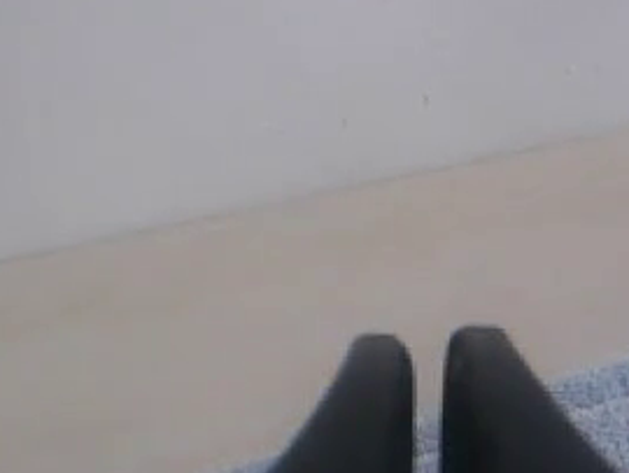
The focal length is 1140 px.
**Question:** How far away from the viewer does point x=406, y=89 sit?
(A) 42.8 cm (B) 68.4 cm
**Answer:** (B) 68.4 cm

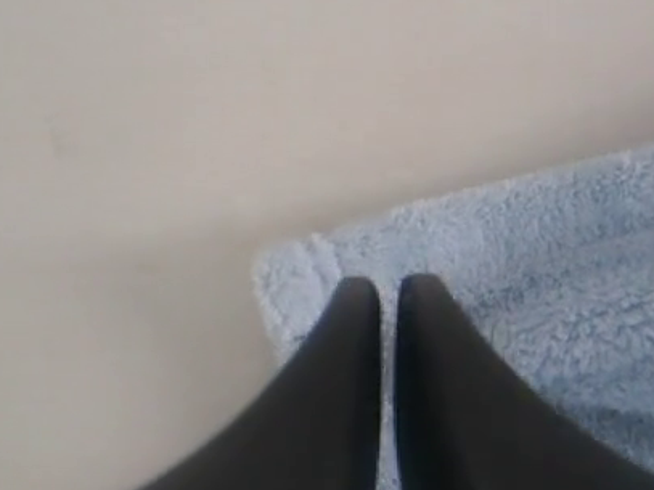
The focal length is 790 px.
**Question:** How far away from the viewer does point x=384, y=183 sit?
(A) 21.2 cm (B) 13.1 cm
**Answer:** (A) 21.2 cm

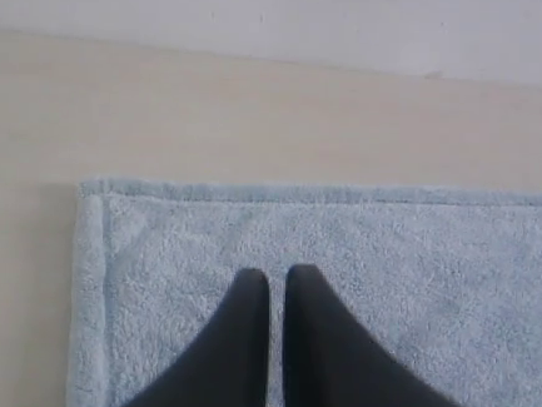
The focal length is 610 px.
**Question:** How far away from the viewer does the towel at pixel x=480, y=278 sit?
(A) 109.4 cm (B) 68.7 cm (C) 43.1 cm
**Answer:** (C) 43.1 cm

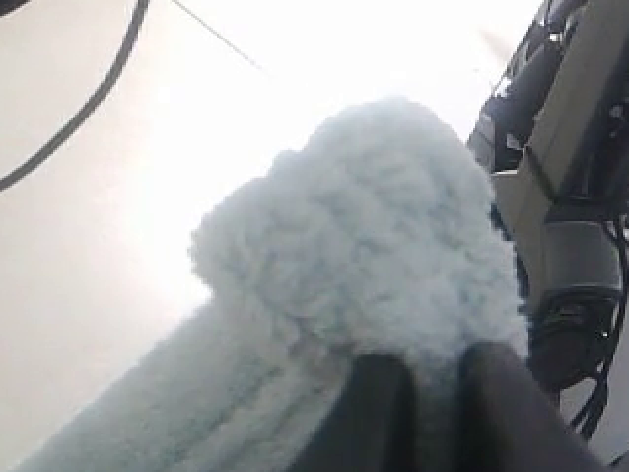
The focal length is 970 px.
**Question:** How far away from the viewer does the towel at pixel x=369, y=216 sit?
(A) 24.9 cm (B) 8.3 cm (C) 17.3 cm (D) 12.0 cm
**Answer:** (D) 12.0 cm

